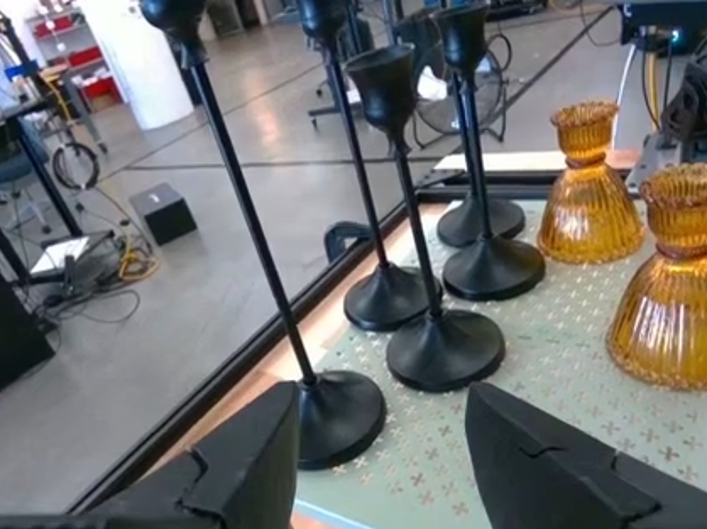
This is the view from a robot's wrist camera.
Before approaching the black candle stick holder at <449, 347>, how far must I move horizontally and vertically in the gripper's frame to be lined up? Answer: Right 0.053 m; down 0.068 m.
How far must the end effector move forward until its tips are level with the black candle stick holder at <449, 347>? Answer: 0.182 m.
